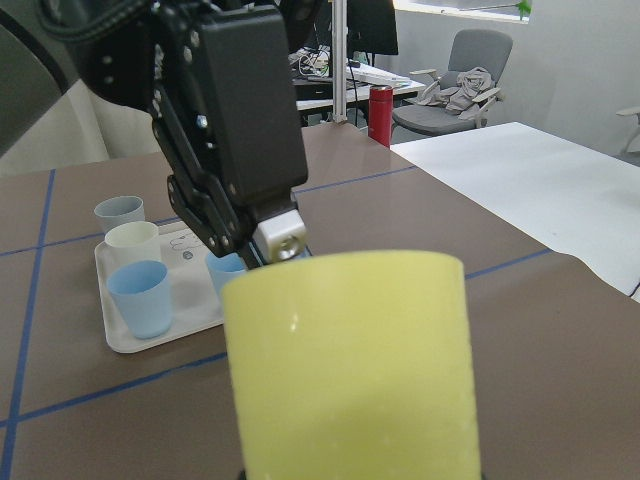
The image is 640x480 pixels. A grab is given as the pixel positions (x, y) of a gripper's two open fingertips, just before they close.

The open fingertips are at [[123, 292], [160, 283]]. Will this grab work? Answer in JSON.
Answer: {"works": false, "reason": "too_narrow"}

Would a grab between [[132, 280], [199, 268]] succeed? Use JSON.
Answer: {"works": false, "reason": "slips"}

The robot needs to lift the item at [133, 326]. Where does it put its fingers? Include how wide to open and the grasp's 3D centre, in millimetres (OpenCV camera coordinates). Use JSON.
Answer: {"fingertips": [[106, 305], [177, 285]], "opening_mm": 90, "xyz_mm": [-233, 74, 605]}

